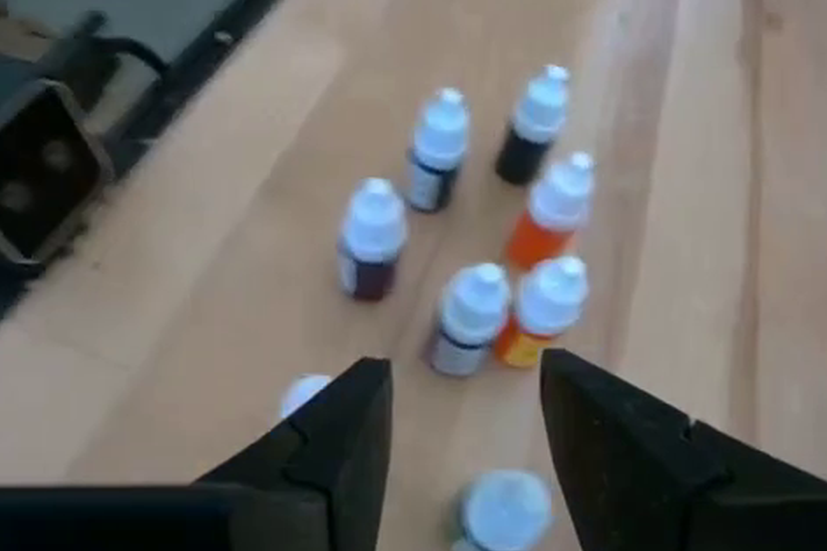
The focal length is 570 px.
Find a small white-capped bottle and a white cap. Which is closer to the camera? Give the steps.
Small white-capped bottle: pixel (541, 106), depth ≈ 19.4 cm
White cap: pixel (373, 227), depth ≈ 16.0 cm
Comparison: 16.0 < 19.4
Closer: white cap
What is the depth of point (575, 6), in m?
0.294
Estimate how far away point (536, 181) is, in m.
0.227
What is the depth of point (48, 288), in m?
0.177
